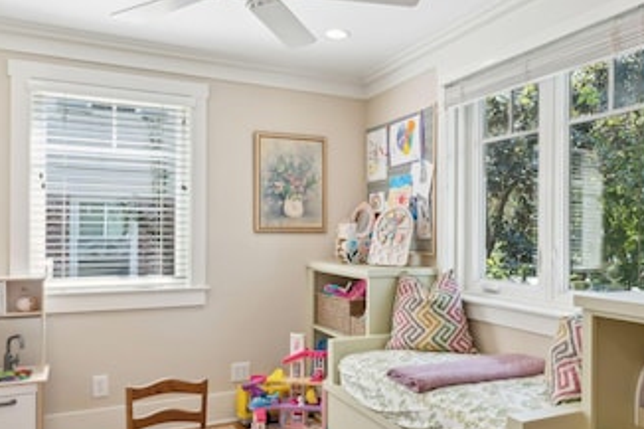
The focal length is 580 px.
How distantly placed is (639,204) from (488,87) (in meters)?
1.06

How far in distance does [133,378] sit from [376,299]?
5.43ft

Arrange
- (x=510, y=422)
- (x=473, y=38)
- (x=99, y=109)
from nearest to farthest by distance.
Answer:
(x=510, y=422), (x=473, y=38), (x=99, y=109)

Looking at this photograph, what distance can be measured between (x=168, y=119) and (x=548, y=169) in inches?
97.9

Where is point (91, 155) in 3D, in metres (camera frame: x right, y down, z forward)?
(-1.41, -0.36, 3.82)

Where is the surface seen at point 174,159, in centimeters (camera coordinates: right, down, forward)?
(-95, -36, 402)

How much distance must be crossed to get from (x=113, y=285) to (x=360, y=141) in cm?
200

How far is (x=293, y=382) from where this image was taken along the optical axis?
3.68 meters

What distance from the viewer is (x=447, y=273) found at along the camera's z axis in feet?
10.7

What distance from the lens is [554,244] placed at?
2671 mm

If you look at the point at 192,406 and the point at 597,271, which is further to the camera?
the point at 192,406

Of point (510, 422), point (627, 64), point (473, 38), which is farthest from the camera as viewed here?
point (473, 38)

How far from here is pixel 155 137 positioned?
398 centimetres

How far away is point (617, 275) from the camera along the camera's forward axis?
237 cm

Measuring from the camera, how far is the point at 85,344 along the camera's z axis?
3.72 metres

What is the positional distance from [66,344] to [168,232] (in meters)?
0.92

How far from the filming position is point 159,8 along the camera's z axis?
256 centimetres

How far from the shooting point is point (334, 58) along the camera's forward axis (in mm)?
3976

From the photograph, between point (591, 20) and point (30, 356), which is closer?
point (591, 20)

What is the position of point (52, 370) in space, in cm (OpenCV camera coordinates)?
(-160, 95, 366)

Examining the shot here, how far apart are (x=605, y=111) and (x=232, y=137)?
250 cm

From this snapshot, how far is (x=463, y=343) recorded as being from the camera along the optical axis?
3060 millimetres

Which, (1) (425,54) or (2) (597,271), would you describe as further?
(1) (425,54)
